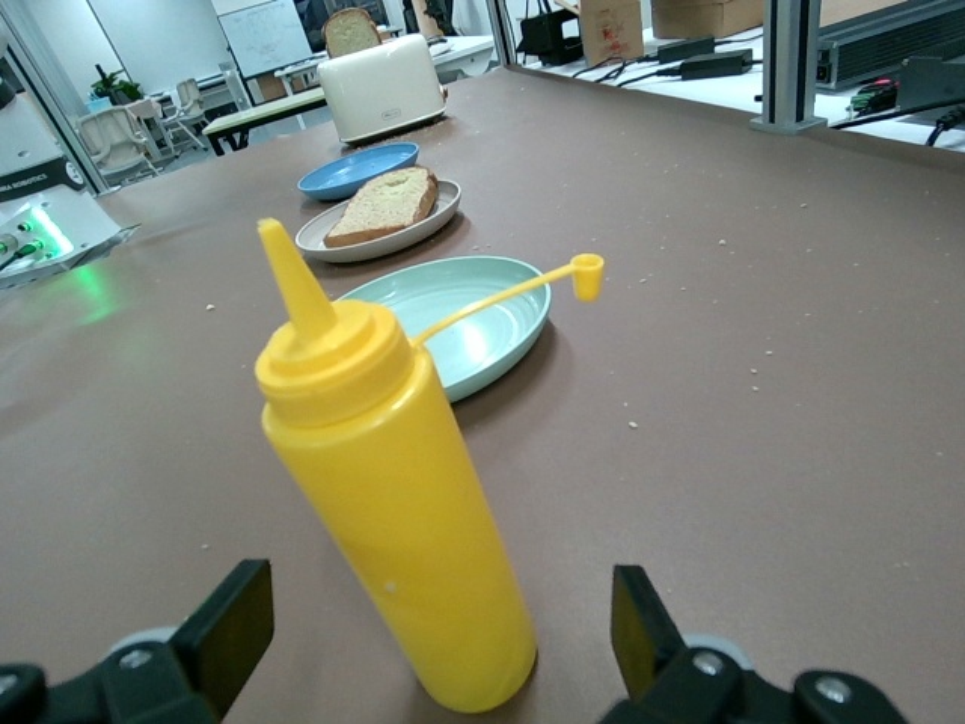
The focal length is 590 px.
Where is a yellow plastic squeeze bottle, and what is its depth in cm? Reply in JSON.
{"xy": [356, 418], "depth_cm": 13.8}
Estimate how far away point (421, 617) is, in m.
0.178
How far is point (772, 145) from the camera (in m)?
0.618
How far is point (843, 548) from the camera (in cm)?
22.7
